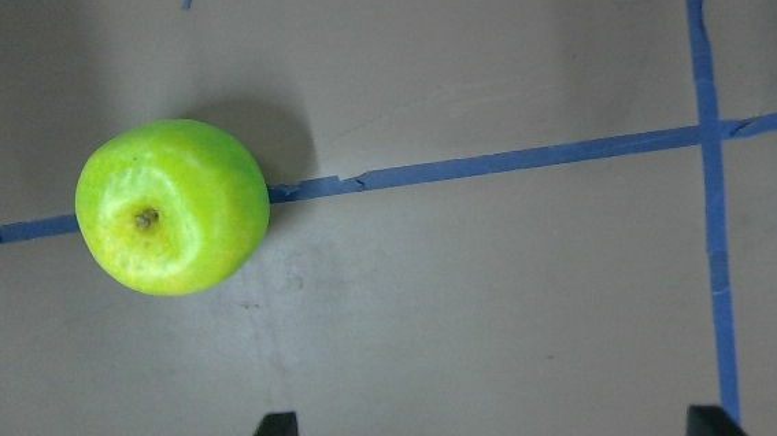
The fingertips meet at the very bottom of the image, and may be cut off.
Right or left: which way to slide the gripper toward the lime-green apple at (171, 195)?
Left
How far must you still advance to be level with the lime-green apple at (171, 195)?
Approx. 11.6 centimeters
